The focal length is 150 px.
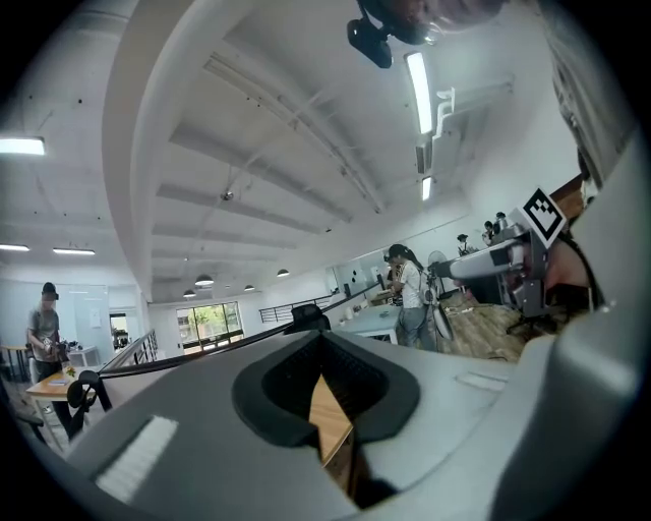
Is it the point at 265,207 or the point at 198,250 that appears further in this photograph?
the point at 198,250

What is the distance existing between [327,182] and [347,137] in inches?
54.18

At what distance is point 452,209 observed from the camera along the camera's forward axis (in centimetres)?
428.6

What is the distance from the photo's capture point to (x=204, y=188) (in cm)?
259.1

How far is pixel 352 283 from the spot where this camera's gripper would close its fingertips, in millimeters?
6464

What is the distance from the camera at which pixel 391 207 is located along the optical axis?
5.323 m

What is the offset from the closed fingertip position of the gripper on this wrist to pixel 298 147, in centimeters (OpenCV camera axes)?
(-43.6, -207.2, 227.2)

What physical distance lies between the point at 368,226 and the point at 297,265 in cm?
342.0

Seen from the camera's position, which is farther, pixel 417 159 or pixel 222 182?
pixel 222 182

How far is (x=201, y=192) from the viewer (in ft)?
8.710

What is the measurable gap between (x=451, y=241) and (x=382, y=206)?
2.718 meters

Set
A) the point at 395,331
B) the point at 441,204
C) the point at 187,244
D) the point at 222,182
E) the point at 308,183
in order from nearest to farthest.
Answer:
1. the point at 395,331
2. the point at 222,182
3. the point at 308,183
4. the point at 187,244
5. the point at 441,204

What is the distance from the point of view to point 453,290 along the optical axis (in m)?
4.137

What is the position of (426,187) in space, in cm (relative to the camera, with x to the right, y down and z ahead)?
(260.4, -179.6, 321.0)

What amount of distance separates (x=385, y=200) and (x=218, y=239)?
5707mm

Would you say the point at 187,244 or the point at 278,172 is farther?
the point at 187,244

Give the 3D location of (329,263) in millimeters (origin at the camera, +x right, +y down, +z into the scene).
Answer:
(270, 149, 6304)

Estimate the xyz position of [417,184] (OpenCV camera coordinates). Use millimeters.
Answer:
(3036, -2393, 4173)

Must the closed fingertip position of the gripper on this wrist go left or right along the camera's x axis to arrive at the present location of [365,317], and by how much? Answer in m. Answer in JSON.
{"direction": "right", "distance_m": 0.569}

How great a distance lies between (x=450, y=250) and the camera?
442.0 cm

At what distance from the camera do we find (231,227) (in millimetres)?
4278

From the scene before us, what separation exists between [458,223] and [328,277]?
528.6 centimetres

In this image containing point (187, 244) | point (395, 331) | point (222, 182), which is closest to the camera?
point (395, 331)

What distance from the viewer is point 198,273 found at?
5.599m

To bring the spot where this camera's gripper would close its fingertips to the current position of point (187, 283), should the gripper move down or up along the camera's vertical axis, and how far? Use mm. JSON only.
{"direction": "down", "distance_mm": 996}

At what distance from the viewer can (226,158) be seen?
1.979 metres

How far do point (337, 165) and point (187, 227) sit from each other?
4.194m
